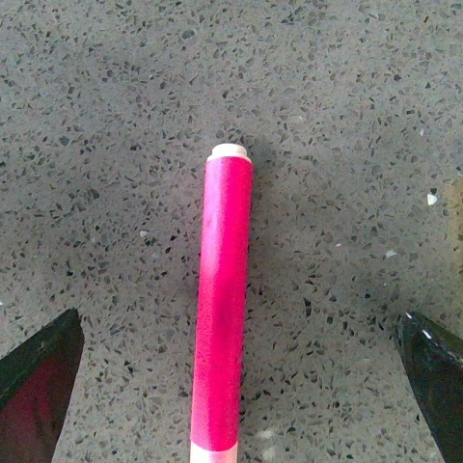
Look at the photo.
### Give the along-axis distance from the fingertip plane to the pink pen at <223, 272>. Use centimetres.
roughly 2.2 cm

